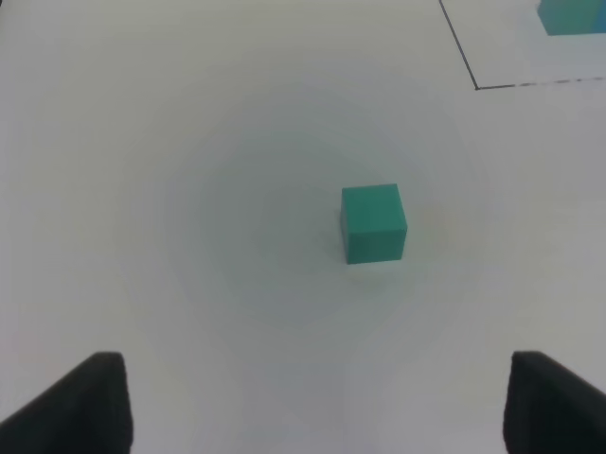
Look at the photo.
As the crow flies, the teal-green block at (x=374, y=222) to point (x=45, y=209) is 26 cm.
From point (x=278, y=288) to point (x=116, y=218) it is 14 cm.
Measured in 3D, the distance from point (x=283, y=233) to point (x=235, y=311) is 7 cm.
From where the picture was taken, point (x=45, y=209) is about 46 cm away.
